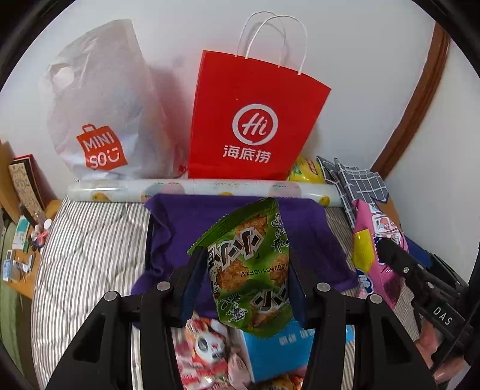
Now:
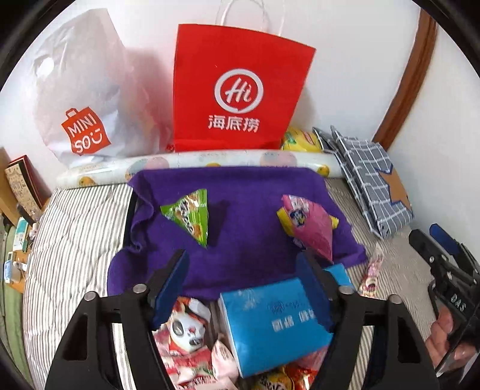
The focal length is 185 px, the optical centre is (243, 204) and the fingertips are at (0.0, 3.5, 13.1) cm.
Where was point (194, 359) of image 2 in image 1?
[214, 369]
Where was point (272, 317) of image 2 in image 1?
[279, 334]
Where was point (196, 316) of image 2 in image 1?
[217, 333]
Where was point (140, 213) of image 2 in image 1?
[158, 236]
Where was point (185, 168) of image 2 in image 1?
[199, 195]
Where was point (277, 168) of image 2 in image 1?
[283, 199]
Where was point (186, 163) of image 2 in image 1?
[201, 190]
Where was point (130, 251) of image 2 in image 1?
[152, 275]
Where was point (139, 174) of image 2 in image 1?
[155, 197]
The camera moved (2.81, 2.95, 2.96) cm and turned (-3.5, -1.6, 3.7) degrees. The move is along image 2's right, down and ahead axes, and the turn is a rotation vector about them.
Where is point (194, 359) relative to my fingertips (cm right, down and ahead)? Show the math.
Same point in image 1: (214, 369)
Lens distortion: too large to triangulate
Estimated depth ~ 11.8 cm
Right of the camera ~ -4.4 cm
Down from the camera ~ 14.0 cm
Offset = (right, down, depth) - fingertips = (-4.4, 14.0, 11.8) - (0.0, 3.5, 13.1) = (-4.4, 10.5, -1.3) cm
Would the fingertips close on that exact spot? no
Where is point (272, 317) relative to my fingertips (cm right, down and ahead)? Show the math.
Same point in image 1: (279, 334)
Lens distortion: too large to triangulate
Estimated depth ~ 14.6 cm
Right of the camera ~ 2.7 cm
Down from the camera ~ 10.4 cm
Offset = (right, down, depth) - fingertips = (2.7, 10.4, 14.6) - (0.0, 3.5, 13.1) = (2.7, 6.9, 1.5) cm
Would the fingertips close on that exact spot? no
